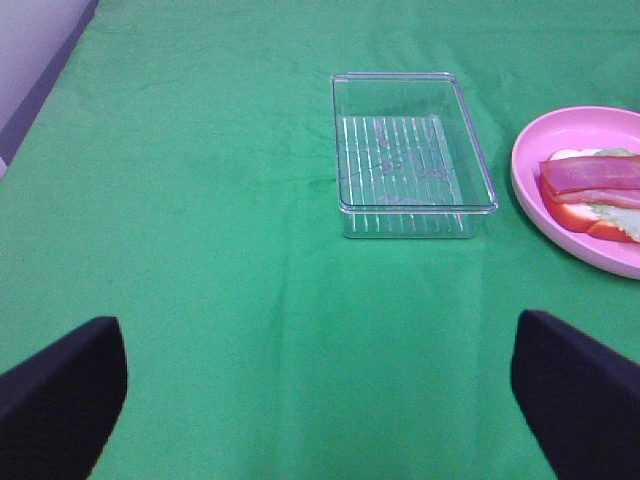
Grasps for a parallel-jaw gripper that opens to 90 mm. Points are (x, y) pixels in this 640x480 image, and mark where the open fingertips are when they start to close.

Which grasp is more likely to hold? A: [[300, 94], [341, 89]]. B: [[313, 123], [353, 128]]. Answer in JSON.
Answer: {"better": "B", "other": "slips"}

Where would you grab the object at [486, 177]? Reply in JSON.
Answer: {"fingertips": [[312, 153], [358, 148]]}

